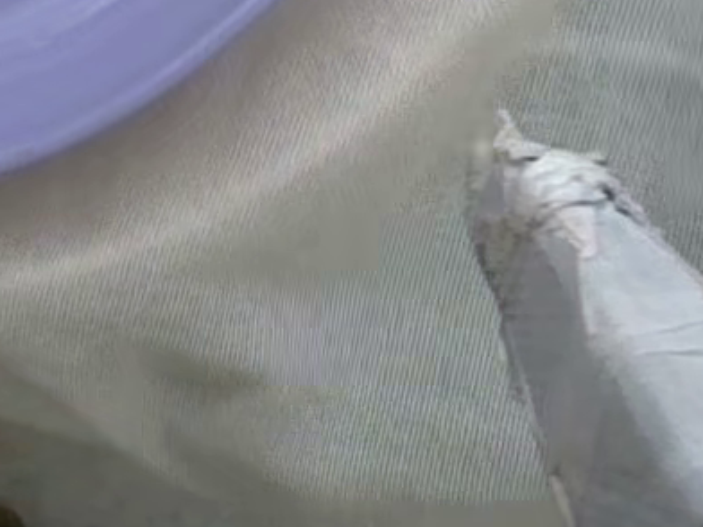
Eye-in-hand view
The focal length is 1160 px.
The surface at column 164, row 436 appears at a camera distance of 20.9 cm.
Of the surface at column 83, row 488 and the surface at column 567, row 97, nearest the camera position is the surface at column 567, row 97.
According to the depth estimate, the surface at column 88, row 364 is 19.1 cm from the camera.
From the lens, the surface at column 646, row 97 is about 18.2 cm away.
